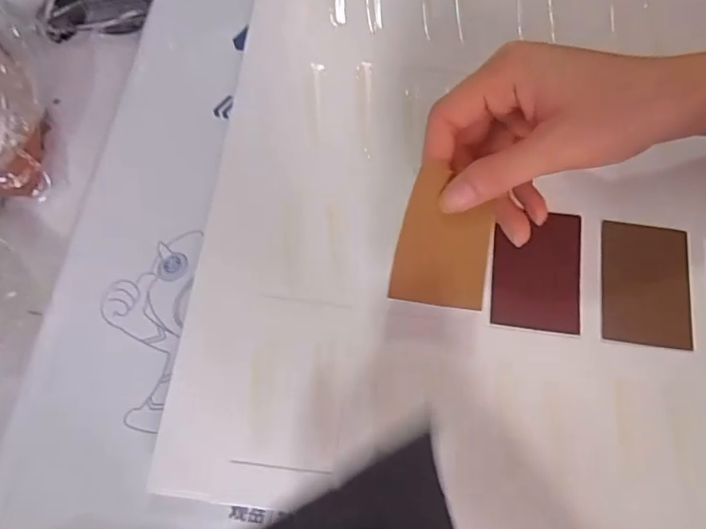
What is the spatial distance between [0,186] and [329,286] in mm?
214

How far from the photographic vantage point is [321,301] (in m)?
0.285

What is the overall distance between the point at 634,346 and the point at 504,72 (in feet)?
0.515

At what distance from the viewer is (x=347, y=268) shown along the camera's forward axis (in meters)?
0.292

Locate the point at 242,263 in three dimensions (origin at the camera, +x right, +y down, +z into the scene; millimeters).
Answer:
(-59, -1, 289)

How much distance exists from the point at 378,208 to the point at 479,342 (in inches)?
3.60

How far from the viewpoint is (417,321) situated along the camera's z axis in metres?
0.285

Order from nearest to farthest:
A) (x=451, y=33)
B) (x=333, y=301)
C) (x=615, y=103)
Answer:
(x=615, y=103) → (x=333, y=301) → (x=451, y=33)

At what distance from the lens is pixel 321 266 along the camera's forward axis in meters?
0.291

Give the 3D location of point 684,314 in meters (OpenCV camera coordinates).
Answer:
(0.179, 0.027, 0.292)

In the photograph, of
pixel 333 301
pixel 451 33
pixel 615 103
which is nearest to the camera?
pixel 615 103

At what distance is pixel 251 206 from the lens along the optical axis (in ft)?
0.999

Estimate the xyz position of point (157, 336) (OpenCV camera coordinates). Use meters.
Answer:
(-0.102, 0.038, 0.282)

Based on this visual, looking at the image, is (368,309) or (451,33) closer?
(368,309)

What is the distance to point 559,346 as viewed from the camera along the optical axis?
0.285 m

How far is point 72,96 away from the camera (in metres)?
0.358

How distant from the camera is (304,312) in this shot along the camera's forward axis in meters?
0.282

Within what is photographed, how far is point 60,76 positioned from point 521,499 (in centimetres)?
37.3

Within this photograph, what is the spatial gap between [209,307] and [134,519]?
0.106 meters

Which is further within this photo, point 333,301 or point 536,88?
point 333,301

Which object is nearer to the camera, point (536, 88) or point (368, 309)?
point (536, 88)

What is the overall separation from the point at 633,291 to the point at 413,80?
7.10 inches

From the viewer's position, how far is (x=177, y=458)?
261mm
